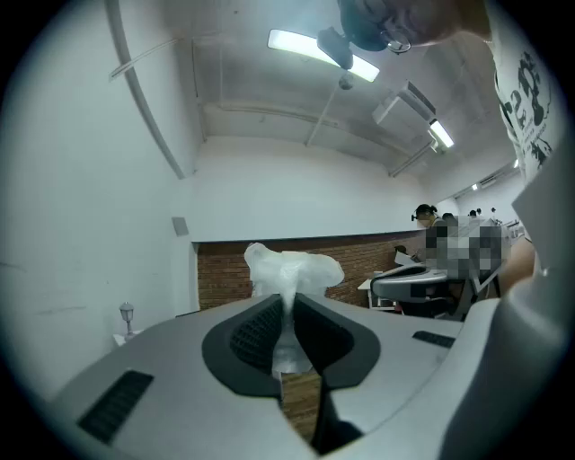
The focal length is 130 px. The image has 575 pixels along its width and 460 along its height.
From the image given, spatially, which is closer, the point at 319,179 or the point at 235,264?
the point at 235,264

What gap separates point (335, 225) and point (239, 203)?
5.097 ft

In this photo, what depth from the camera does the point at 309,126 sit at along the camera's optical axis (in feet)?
6.979

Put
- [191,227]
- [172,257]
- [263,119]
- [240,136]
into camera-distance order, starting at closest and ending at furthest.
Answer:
[172,257], [191,227], [263,119], [240,136]

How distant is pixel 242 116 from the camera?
179.7 cm

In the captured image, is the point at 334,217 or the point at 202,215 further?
the point at 334,217

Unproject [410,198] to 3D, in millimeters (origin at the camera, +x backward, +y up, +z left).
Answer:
(-3162, 924, -3562)

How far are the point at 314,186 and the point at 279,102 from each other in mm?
1492

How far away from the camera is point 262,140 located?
2256 millimetres

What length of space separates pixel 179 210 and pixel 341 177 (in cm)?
276.4

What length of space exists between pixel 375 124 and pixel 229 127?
8.942 ft

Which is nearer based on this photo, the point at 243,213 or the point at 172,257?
the point at 172,257

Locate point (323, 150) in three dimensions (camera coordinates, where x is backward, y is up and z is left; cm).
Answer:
(-259.1, 166.9, -74.7)

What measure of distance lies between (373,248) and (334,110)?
2680 mm

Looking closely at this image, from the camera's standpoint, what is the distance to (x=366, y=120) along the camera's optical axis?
1.949 metres

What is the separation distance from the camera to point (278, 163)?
2210 mm

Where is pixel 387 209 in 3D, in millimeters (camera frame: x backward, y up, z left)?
(-2697, 452, -2262)

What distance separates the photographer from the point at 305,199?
7.103 ft

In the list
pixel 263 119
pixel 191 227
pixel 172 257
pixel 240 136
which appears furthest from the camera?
pixel 240 136

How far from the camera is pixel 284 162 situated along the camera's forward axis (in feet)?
7.365

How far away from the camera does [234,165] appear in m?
1.986

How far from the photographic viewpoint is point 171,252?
1.301 metres

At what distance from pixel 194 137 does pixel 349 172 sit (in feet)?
9.474
